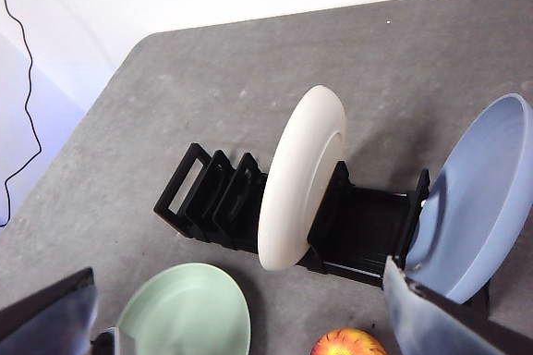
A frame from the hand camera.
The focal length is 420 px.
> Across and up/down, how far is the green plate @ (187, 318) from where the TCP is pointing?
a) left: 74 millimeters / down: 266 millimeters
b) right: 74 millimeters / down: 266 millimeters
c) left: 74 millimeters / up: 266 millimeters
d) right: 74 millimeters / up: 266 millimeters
a
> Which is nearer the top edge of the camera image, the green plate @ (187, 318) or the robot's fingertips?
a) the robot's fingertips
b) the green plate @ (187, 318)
a
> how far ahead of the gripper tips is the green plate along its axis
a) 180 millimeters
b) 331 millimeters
b
